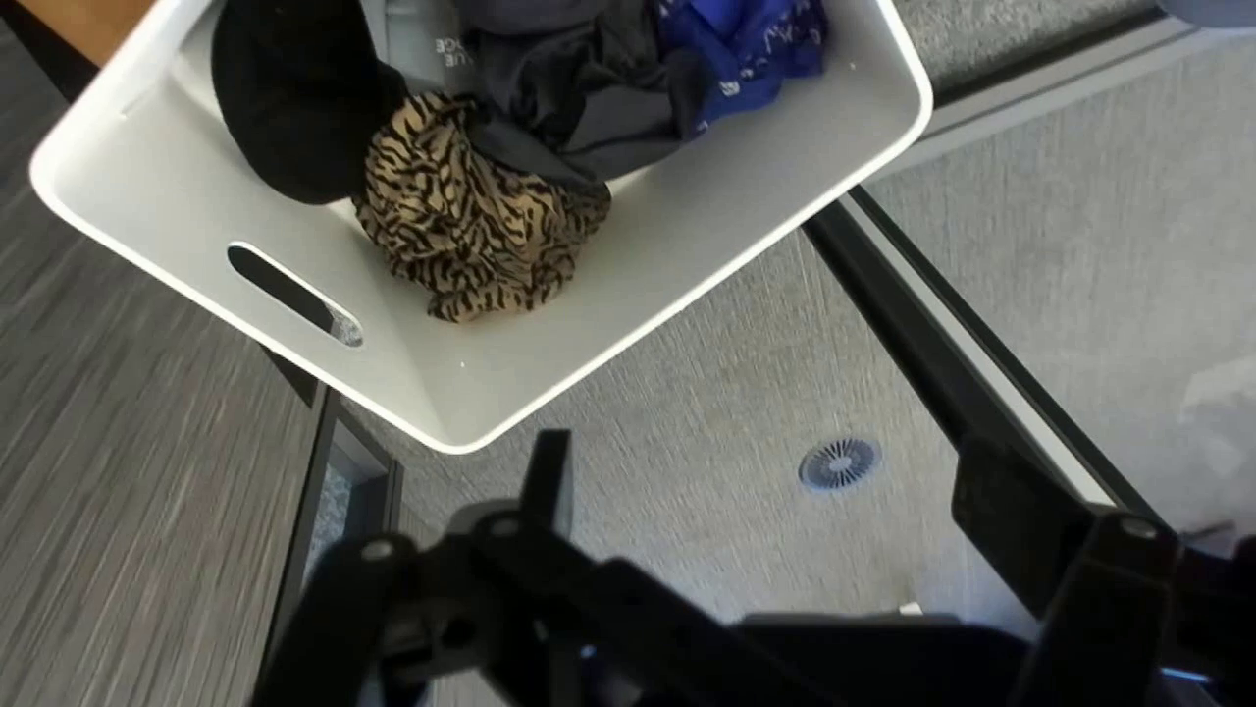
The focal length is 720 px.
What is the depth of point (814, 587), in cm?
233.5
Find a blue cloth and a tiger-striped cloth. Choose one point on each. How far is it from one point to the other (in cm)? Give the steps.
Blue cloth: pixel (747, 49), depth ≈ 45.1 cm
Tiger-striped cloth: pixel (471, 222), depth ≈ 47.5 cm
Offset in the image plane ≈ 20.6 cm
Depth offset = 47.5 - 45.1 = 2.4 cm
Distance = √(offset in the image plane² + depth offset²) = √(20.6² + 2.4²) = 20.7 cm
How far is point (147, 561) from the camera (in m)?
0.774
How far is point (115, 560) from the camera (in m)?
0.731
